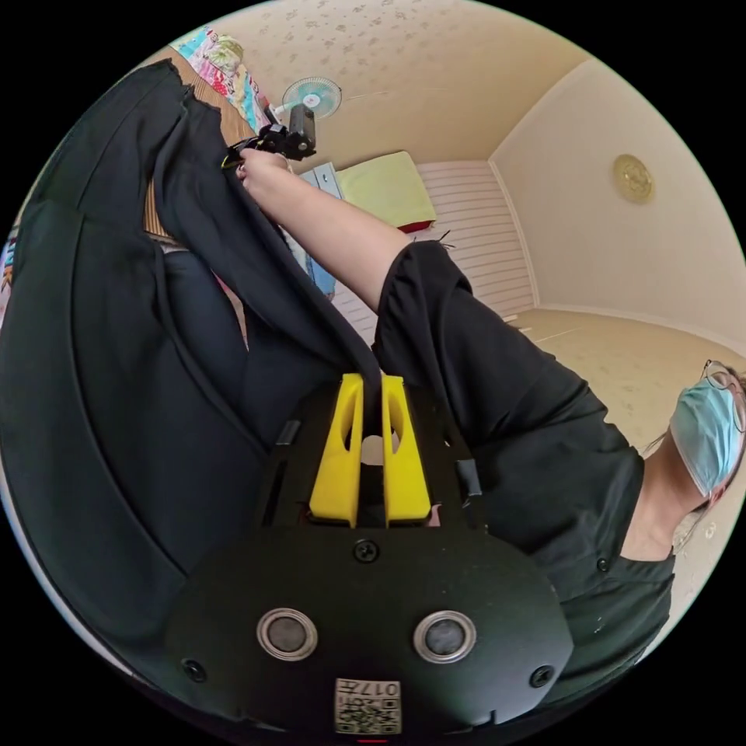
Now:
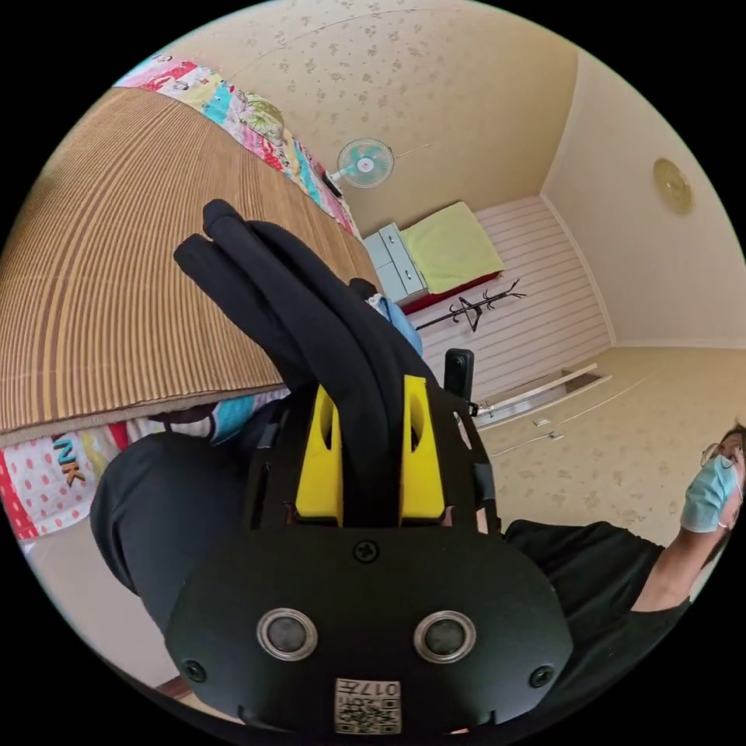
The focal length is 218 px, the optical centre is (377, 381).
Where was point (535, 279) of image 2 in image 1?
[466, 235]
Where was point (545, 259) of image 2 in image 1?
[480, 219]
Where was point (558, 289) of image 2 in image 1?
[487, 248]
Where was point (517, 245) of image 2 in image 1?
[454, 202]
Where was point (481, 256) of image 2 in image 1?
[414, 204]
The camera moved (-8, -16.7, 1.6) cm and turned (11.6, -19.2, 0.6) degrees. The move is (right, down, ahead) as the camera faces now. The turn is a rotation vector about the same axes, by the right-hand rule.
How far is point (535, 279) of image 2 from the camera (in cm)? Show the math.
Match in image 1: (466, 235)
Lens distortion: too large to triangulate
Depth ≈ 201.2 cm
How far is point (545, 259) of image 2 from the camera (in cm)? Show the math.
Match in image 1: (480, 219)
Lens distortion: too large to triangulate
Depth ≈ 192.3 cm
